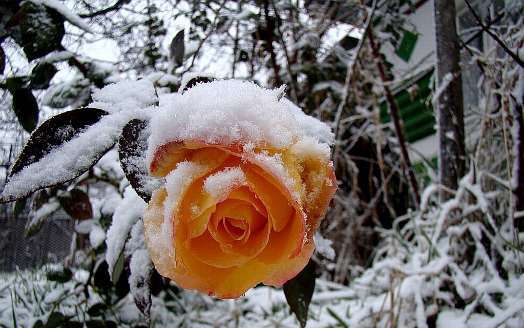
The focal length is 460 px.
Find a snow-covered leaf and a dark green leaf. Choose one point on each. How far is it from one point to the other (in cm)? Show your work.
Snow-covered leaf: pixel (140, 269), depth ≈ 25.9 cm
Dark green leaf: pixel (55, 135), depth ≈ 22.4 cm
Gap across the image ≈ 8.0 cm
Depth gap = 25.9 − 22.4 = 3.5 cm
Total distance = √(gap across the image² + depth gap²) = √(8.0² + 3.5²) = 8.7 cm
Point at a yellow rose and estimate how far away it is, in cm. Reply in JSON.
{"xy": [236, 204], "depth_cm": 17.9}
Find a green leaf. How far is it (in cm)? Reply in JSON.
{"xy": [136, 157], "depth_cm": 21.4}
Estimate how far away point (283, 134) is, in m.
0.18
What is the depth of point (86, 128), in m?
0.23
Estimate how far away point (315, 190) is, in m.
0.19
